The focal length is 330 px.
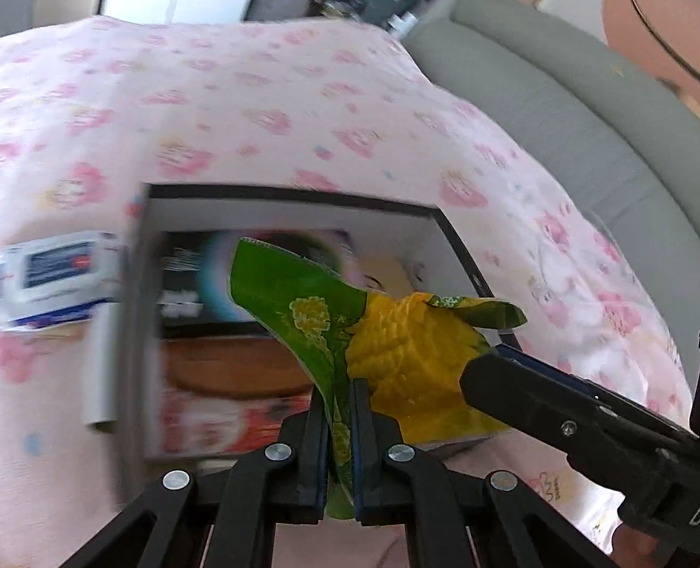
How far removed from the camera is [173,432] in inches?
7.15

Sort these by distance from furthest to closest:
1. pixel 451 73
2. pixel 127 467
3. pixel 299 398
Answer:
pixel 451 73, pixel 299 398, pixel 127 467

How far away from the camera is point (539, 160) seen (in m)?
0.62

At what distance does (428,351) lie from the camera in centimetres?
10.7

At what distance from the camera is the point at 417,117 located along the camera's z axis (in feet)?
1.96

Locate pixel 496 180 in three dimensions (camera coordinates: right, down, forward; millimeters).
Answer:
(276, -197, 558)

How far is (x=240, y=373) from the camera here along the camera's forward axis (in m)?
0.22

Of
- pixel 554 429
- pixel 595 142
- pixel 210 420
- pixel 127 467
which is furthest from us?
pixel 595 142

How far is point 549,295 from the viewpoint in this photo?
41.5 centimetres

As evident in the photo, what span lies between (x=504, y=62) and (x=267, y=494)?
1069 millimetres

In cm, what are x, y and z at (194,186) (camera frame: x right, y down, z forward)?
(-12.8, -8.3, 24.6)

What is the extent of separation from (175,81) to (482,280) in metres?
0.65

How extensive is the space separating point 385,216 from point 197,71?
23.15 inches

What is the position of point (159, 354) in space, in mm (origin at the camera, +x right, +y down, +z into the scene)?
(-141, 51, 212)

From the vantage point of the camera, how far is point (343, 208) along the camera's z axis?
0.31 meters

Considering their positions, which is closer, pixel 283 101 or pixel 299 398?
pixel 299 398

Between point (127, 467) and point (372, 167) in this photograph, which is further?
point (372, 167)

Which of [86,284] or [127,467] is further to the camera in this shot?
[86,284]

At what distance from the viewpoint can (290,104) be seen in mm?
570

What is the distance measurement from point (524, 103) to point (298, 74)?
0.56 meters

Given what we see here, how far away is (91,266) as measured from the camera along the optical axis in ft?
0.73

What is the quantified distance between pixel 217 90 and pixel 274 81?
0.490 ft

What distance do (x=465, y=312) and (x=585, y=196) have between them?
63.5 centimetres
